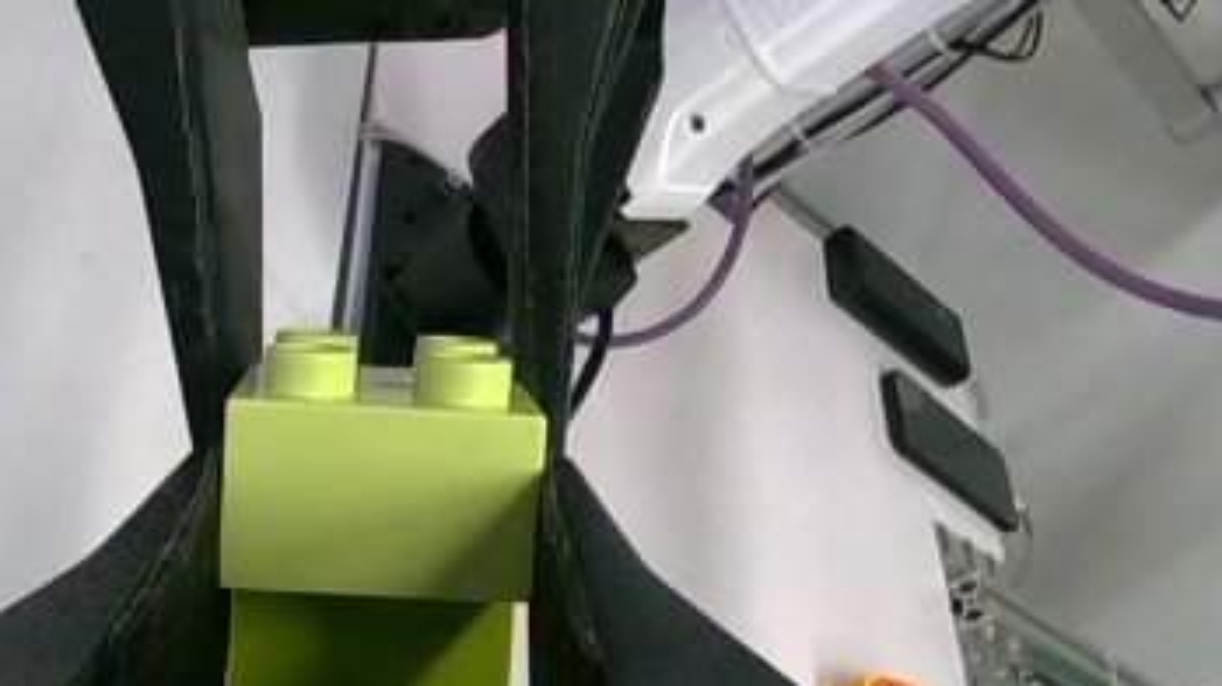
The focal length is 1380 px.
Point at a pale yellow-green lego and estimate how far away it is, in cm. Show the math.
Location: (386, 484)
Opposite edges: (224, 458), (539, 474)
Apparent size = √((539 − 224)² + (474 − 458)²) = 315 px
Actual size ≈ 3.1 cm
Distance from the camera = focal length × actual size / apparent size = 1380 × 3.1 / 315 = 13.6 cm
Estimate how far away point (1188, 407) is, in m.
1.252
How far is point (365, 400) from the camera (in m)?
0.137
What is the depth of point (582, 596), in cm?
10.4
